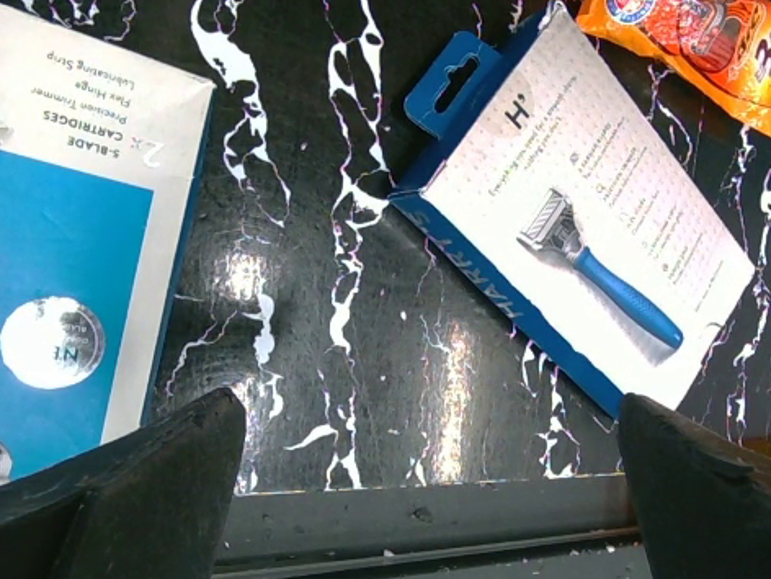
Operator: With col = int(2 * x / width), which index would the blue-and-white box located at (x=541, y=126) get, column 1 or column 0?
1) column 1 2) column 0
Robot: 1
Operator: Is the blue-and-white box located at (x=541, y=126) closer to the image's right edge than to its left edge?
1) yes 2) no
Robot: 1
